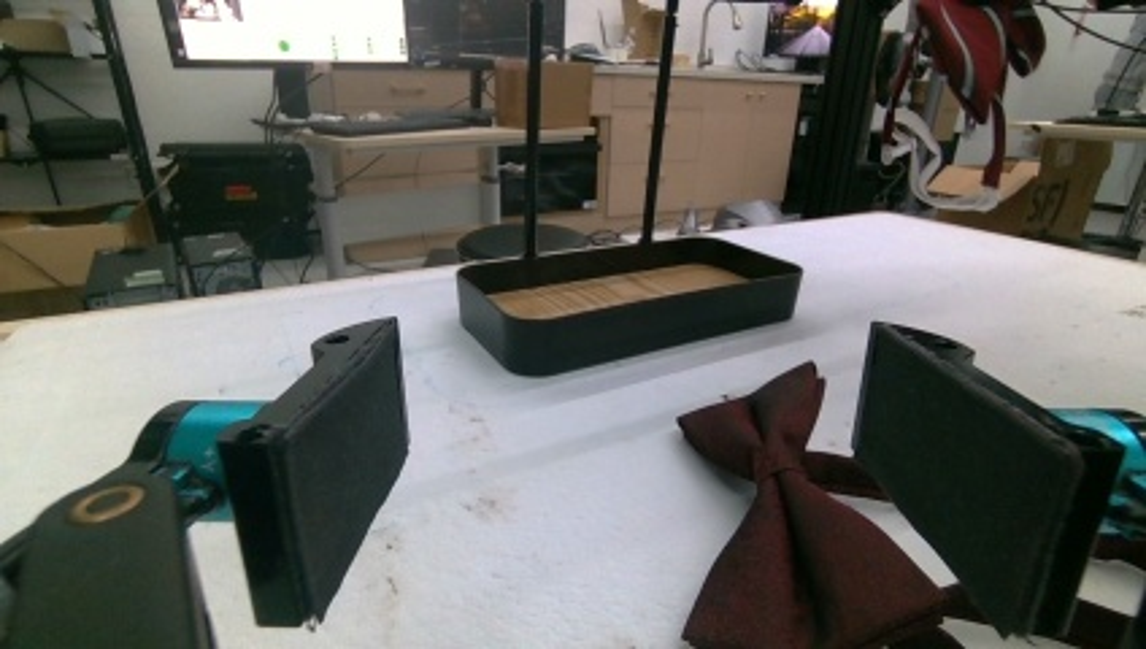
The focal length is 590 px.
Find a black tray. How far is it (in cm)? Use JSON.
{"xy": [547, 344], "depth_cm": 28.3}
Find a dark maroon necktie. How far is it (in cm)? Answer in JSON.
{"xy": [814, 585], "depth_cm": 14.5}
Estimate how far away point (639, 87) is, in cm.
270.8
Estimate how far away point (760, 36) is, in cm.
327.3
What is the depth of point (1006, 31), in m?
0.288
